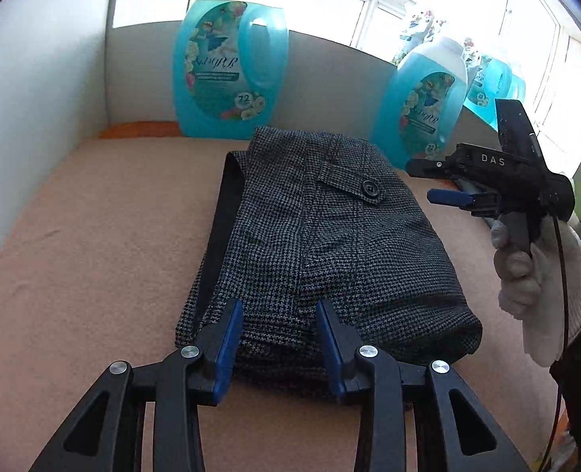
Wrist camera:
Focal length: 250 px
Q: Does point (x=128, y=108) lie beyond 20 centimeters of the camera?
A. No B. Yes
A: B
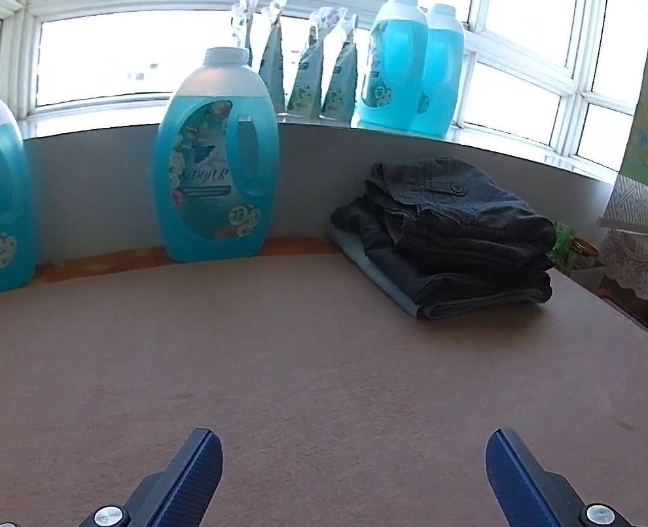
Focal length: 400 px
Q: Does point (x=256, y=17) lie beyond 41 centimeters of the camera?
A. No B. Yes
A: B
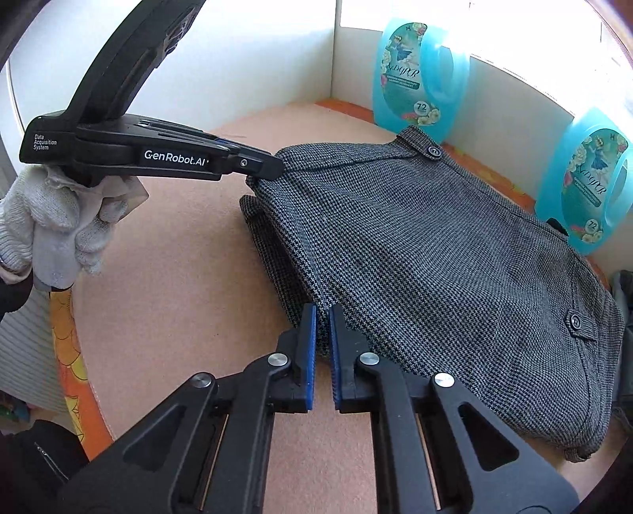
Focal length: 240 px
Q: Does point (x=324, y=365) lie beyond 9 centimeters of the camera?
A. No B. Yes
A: B
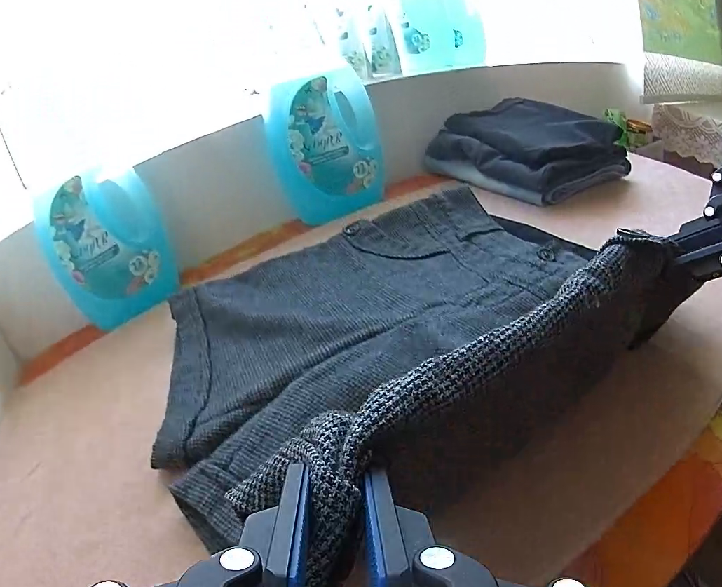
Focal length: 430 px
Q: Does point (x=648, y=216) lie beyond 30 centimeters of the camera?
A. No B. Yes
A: B
